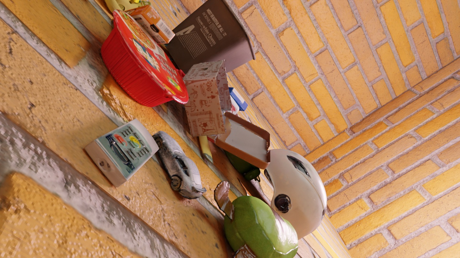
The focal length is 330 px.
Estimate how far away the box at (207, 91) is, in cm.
90.2
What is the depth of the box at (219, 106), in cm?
76.3
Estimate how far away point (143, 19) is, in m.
0.657
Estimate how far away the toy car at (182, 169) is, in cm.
49.9
